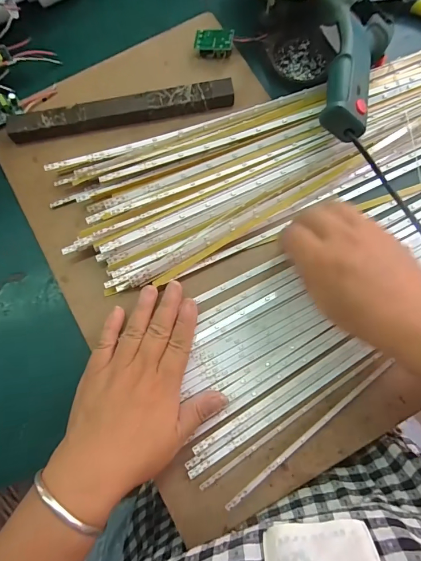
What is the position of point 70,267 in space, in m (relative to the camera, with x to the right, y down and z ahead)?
(-0.126, -0.012, 0.321)

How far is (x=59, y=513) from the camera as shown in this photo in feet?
0.721

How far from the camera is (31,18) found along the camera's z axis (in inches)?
14.83

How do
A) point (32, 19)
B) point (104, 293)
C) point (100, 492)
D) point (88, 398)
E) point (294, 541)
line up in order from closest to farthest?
point (294, 541)
point (100, 492)
point (88, 398)
point (104, 293)
point (32, 19)

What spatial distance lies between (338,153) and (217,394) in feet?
0.796

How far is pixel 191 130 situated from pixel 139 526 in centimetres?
38.9

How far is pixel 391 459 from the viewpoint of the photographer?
281 millimetres

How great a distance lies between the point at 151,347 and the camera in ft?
0.939

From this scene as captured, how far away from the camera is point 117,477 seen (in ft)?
0.783

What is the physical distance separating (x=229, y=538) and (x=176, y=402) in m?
0.097

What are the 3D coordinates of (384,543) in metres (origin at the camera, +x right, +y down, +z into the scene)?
(0.089, 0.134, 0.175)

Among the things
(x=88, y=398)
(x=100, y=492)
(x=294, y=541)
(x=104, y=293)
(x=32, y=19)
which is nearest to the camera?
(x=294, y=541)

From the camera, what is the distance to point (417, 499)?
246 millimetres

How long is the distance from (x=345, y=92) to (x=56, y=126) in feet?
0.848

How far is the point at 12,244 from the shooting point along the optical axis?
1.083 ft

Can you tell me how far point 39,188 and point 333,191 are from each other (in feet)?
0.910

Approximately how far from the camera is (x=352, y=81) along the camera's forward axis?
0.988ft

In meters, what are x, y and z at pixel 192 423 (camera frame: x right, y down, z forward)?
(-0.014, 0.111, 0.268)

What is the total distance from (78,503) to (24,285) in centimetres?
19.0

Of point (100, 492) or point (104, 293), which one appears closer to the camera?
point (100, 492)

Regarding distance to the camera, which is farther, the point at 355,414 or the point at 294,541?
the point at 355,414

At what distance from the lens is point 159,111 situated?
0.348 metres

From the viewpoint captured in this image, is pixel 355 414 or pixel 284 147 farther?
pixel 284 147
